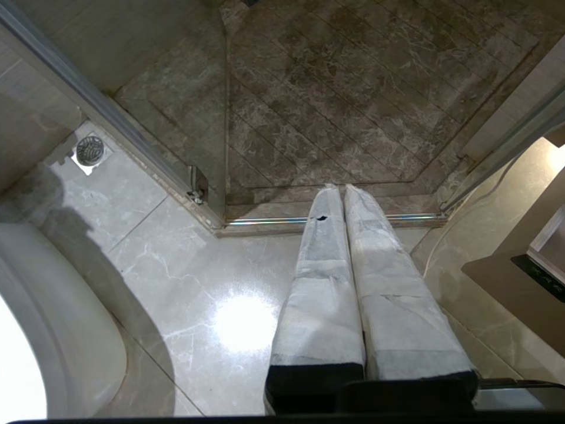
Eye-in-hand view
Prompt: Tell which is farther away: point (329, 176) or point (552, 276).
Response: point (329, 176)

Prompt: Is it more than 200 cm from the camera to the floor at pixel (196, 294)? (Y/N)
Response: N

Prompt: What's the camera's distance to point (458, 242)?
Response: 97.4 cm

Prompt: What's the straight distance from point (2, 165) over to point (552, 276)?
Response: 127.0 cm

Prompt: Quick sanity check: point (275, 74) more than 200 cm out from the camera? (Y/N)
Response: N

Prompt: So how far away from us is point (421, 85) in this picture?
Response: 108.8 cm

